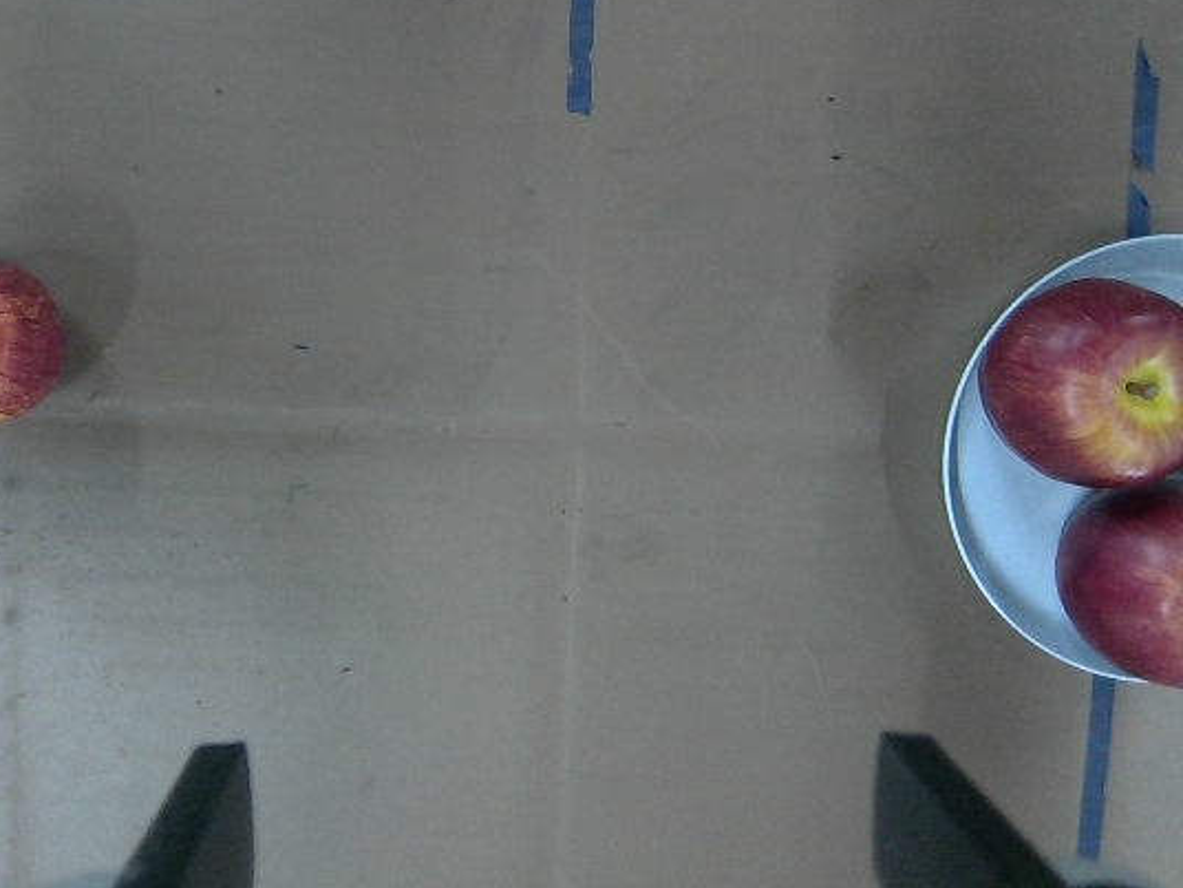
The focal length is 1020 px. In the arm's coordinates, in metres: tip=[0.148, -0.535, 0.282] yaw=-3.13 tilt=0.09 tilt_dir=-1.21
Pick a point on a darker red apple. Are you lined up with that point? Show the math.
Darker red apple: at (1122, 546)
Where the gripper would land: (533, 524)
Offset right in the image ≈ 0.222 m
Offset up in the image ≈ -0.004 m
Image right, in the arm's axes = (cos(yaw), sin(yaw)) = (cos(-3.13), sin(-3.13)) = (-1.000, -0.012)
Image up, in the arm's axes = (-sin(yaw), cos(yaw)) = (0.012, -1.000)
Move = offset right × image right + offset up × image up = 0.222 × (-1.000, -0.012) + (-0.004) × (0.012, -1.000) = (-0.222, 0.001) m
Goal = tip + move = (0.148, -0.535) + (-0.222, 0.001) = (-0.074, -0.534) m
Distance to move = √((-0.222)² + 0.001²) = 0.222 m
Lined up (within 0.02 m)? 0.222 ≥ 0.02, so no
